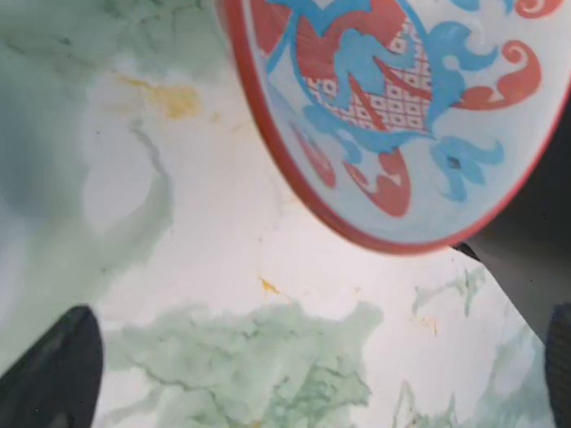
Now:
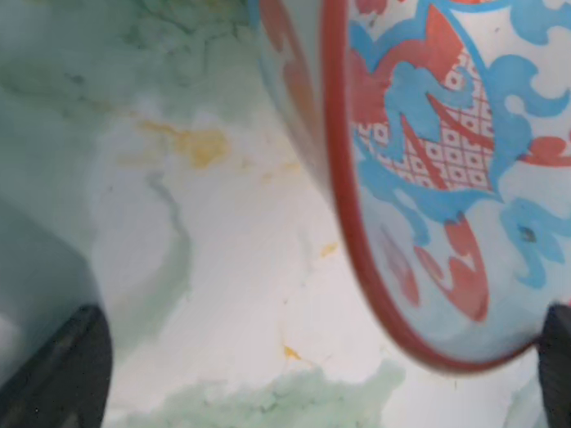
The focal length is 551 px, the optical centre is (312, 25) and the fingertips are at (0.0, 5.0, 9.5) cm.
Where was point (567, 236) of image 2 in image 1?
[489, 164]
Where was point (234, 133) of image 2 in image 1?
[204, 89]
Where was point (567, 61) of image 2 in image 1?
[495, 23]
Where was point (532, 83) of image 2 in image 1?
[465, 44]
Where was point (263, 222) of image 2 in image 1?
[235, 167]
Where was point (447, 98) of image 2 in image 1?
[392, 60]
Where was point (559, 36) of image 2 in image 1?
[488, 2]
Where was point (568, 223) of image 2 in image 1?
[491, 154]
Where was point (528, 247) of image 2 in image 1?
[454, 172]
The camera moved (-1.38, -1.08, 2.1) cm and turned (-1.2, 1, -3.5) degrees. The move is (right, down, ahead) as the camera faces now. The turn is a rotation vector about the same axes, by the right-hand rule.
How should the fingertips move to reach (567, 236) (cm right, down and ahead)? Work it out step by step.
Match in image 1: (489, 164)
Lens distortion: small
Without the rotation = (489, 164) rotated by (1.2, -1, 3.5) degrees = (469, 161)
Disparity in x = 469 - 567 = -98 px
Pixels from centre = 469 - 312 = 157 px
Depth = (focal length * move right - pixels from centre * move ahead) / disparity = (551 * (-1.38) - 157 * 2.1) / (-98) = (-760.38 - 329.7) / (-98) = -1090.08 / (-98) = 11.1 cm
Right of the camera ≈ 5.1 cm
Down from the camera ≈ 4.0 cm
From the fingertips = (right, down, depth) - fingertips = (5.1, 4.0, 11.1) - (0.0, 5.0, 9.5) = (5.1, -1.0, 1.6) cm
Between the fingers? no
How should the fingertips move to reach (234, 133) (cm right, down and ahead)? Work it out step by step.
Match in image 1: (204, 89)
Lens distortion: small
Without the rotation = (204, 89) rotated by (1.2, -1, 3.5) degrees = (191, 71)
Disparity in y = 71 - 133 = -62 px
Pixels from centre = 71 - 25 = 46 px
Depth = (focal length * move down - pixels from centre * move ahead) / disparity = (551 * (-1.08) - 46 * 2.1) / (-62) = (-595.08 - 96.6) / (-62) = -691.68 / (-62) = 11.2 cm
Right of the camera = (x - centre x) * depth / focal length = (234 - 312) * 11.2 / 551 = -1.6 cm
Down from the camera = (y - centre y) * depth / focal length = (133 - 25) * 11.2 / 551 = 2.2 cm
From the fingertips = (right, down, depth) - fingertips = (-1.6, 2.2, 11.2) - (0.0, 5.0, 9.5) = (-1.6, -2.8, 1.7) cm
Between the fingers? no
